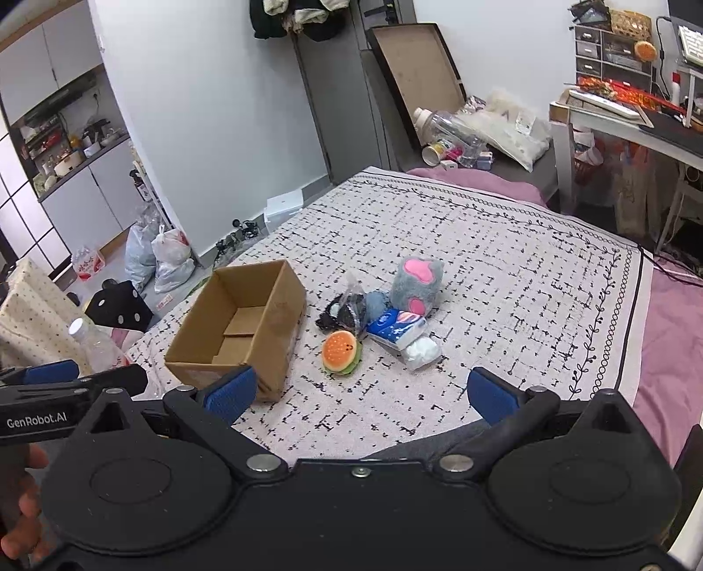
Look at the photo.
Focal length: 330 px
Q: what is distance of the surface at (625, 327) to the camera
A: 36.3 centimeters
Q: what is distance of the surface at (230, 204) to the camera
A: 151.0 centimeters
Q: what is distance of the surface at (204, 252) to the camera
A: 149.4 centimeters
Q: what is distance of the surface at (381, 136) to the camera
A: 140.8 centimeters
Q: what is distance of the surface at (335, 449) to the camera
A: 33.9 centimeters
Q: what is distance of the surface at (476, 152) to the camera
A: 82.3 centimeters
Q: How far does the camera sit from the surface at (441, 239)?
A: 58.3 centimeters
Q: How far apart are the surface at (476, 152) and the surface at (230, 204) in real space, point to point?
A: 119.0 centimeters
